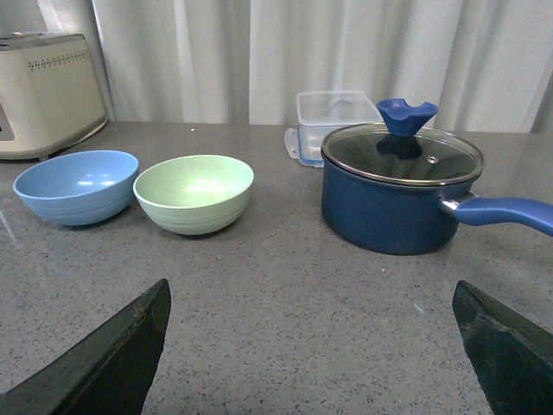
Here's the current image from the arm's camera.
- 80 cm forward along the gripper axis — would that still leave it short of the green bowl at column 193, row 194? Format: JSON
- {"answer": false}
- Please report the left/right offset of the green bowl at column 193, row 194 from the gripper. (in cm) Format: JSON Positive means right.
- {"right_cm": -11.7}
